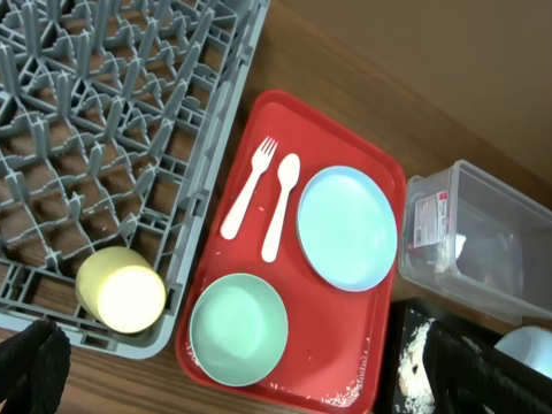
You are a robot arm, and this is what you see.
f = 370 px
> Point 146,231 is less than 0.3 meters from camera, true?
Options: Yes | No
No
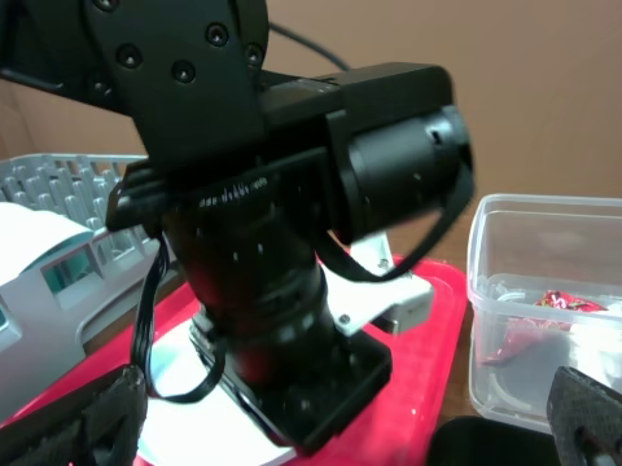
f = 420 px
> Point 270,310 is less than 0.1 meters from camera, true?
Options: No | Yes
No
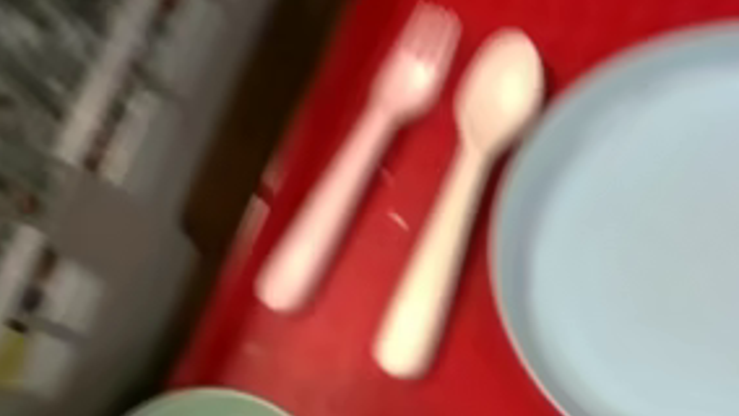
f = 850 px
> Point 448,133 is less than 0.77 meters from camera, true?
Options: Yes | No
Yes
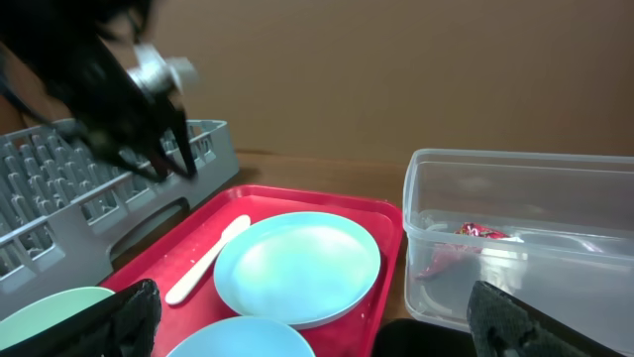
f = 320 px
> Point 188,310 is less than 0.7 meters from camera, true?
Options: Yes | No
Yes
